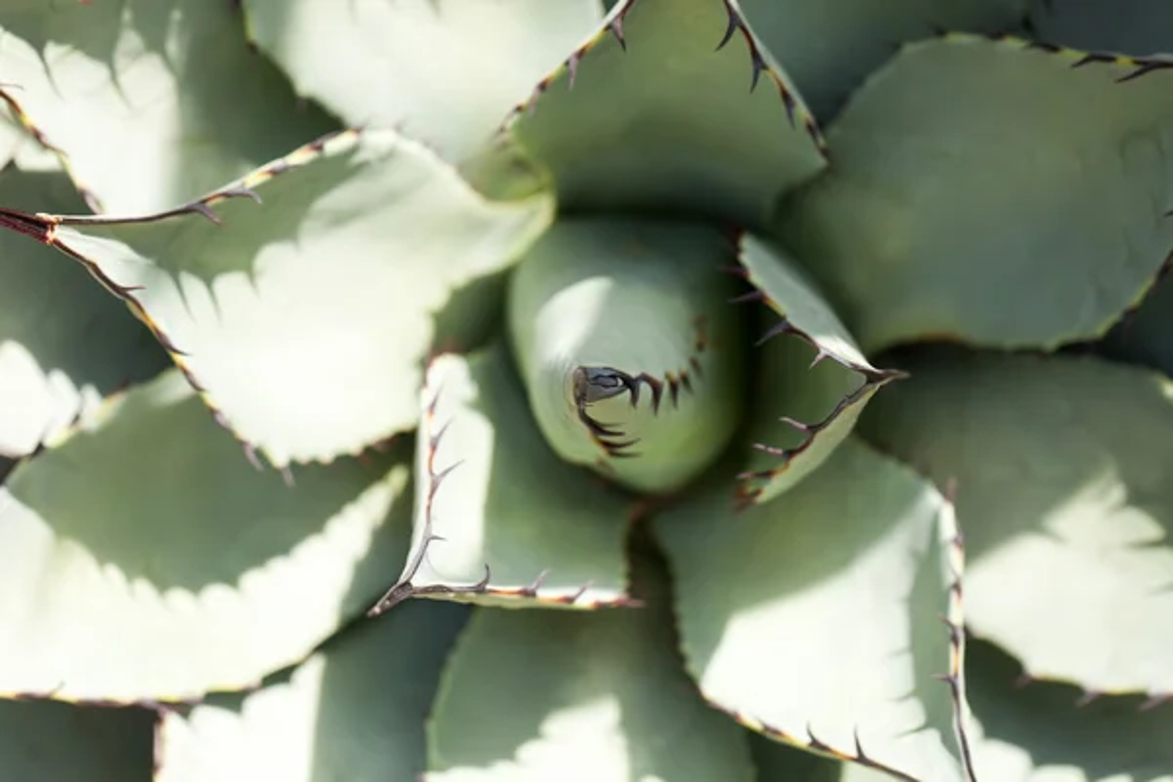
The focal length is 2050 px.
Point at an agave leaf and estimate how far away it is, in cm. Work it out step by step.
Position in the image: (579, 700)
Edges: (442, 693), (743, 732)
Apparent size = √((743 − 442)² + (732 − 693)²) = 304 px
Physical size ≈ 9.2 cm
Depth = focal length × physical size / apparent size = 2050 × 9.2 / 304 = 62.0 cm
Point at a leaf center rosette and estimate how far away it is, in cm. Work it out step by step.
Position in the image: (630, 347)
Edges: (595, 219), (671, 489)
Apparent size = √((671 − 595)² + (489 − 219)²) = 280 px
Physical size ≈ 8.2 cm
Depth = focal length × physical size / apparent size = 2050 × 8.2 / 280 = 60.0 cm
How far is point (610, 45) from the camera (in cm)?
57.7
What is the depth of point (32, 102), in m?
0.61
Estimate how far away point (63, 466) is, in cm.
62.2
